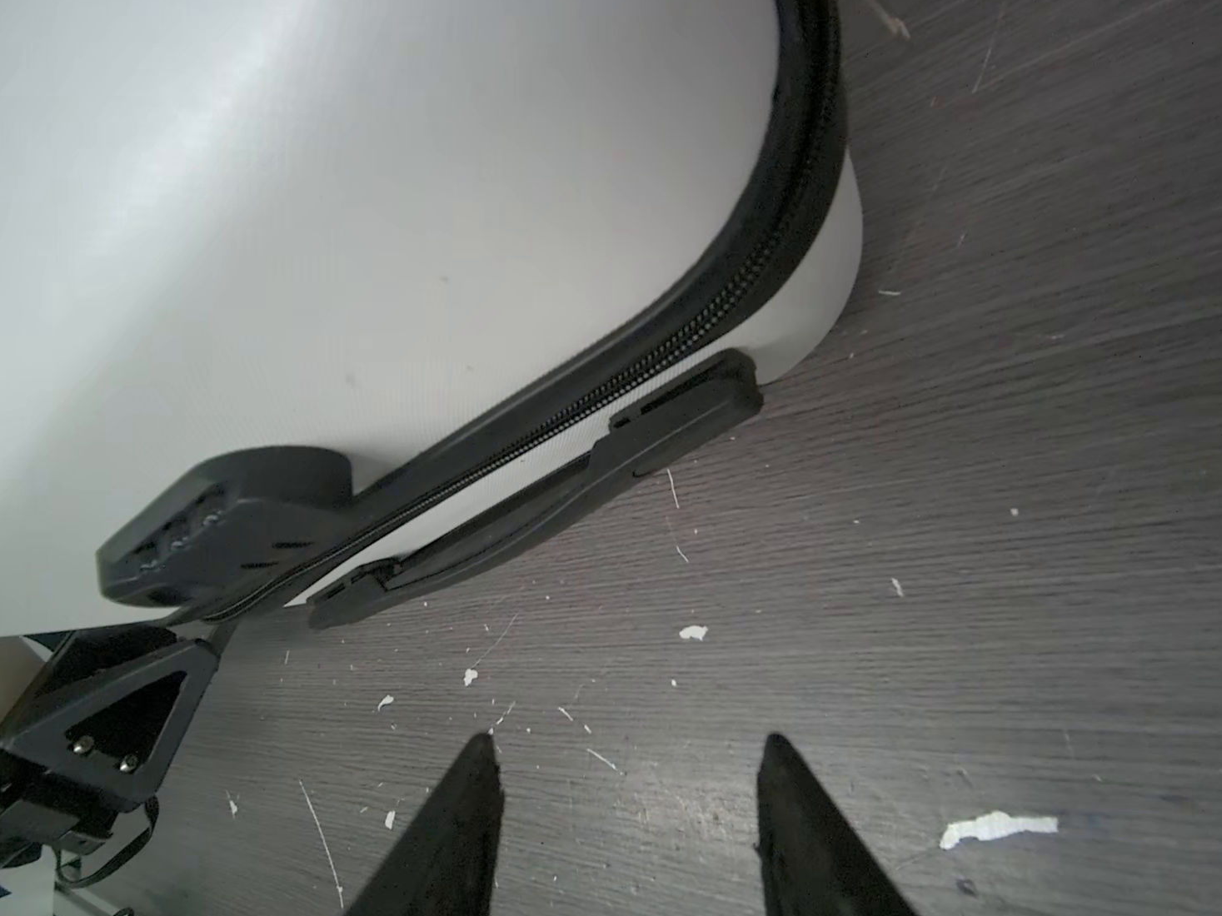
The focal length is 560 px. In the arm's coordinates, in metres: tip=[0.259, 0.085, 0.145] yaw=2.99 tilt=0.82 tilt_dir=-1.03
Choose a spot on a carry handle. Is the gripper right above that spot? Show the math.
Carry handle: at (558, 490)
Where the gripper would land: (834, 629)
Offset right in the picture ≈ -0.063 m
Offset up in the picture ≈ 0.046 m
Picture right, in the arm's axes = (cos(yaw), sin(yaw)) = (cos(2.99), sin(2.99)) = (-0.989, 0.151)
Picture up, in the arm's axes = (-sin(yaw), cos(yaw)) = (-0.151, -0.989)
Move = offset right × picture right + offset up × picture up = -0.063 × (-0.989, 0.151) + 0.046 × (-0.151, -0.989) = (0.055, -0.055) m
New position = tip + move = (0.259, 0.085) + (0.055, -0.055) = (0.314, 0.030) m
Length of the move = √(0.055² + (-0.055)²) = 0.078 m
Lined up (within 0.02 m)? 0.078 ≥ 0.02, so no
